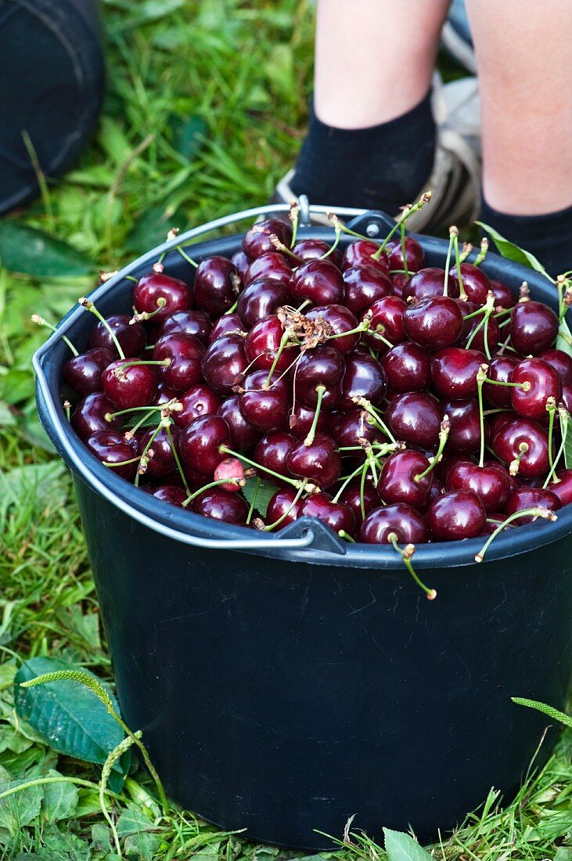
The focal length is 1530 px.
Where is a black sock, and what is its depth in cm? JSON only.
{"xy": [368, 161], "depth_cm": 79.6}
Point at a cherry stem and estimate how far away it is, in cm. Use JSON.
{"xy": [509, 521], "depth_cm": 52.9}
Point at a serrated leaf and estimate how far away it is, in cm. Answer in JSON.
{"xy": [67, 713], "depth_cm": 62.6}
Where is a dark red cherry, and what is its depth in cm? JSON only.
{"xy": [394, 524], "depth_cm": 52.7}
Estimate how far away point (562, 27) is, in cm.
64.2
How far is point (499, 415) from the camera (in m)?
0.589
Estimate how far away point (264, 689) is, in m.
0.550
